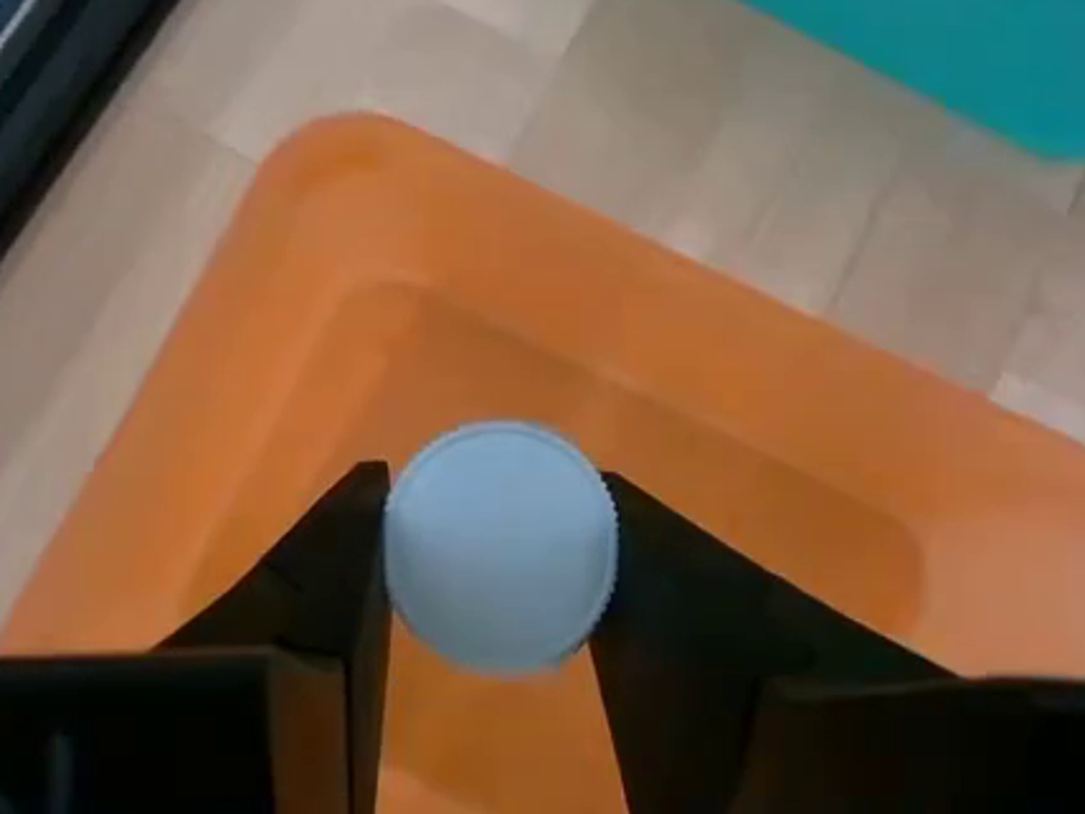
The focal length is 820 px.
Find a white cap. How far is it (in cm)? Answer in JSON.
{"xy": [500, 510], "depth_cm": 8.7}
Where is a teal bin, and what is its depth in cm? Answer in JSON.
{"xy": [1040, 8], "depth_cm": 17.9}
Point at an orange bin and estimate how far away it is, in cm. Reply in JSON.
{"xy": [422, 300], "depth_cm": 20.4}
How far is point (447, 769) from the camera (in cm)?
18.3
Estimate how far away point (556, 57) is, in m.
0.219
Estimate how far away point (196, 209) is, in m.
0.206
